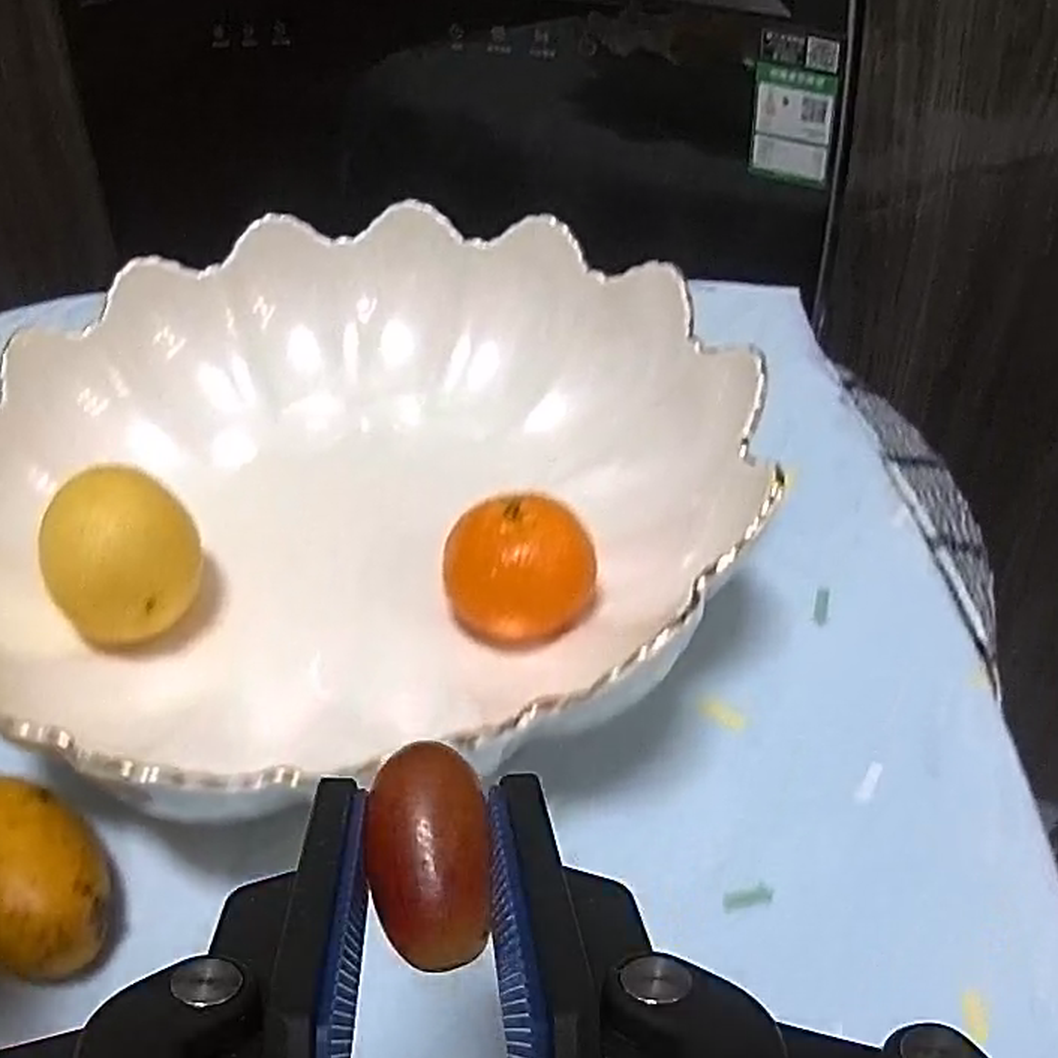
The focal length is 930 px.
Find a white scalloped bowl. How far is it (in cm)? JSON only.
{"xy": [331, 399], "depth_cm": 38.2}
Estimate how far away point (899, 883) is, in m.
0.218
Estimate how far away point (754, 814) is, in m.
0.242
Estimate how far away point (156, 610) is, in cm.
28.2
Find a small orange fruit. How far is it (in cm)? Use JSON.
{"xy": [514, 553], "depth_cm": 27.2}
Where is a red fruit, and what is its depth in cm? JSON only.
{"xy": [423, 830], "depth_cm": 10.8}
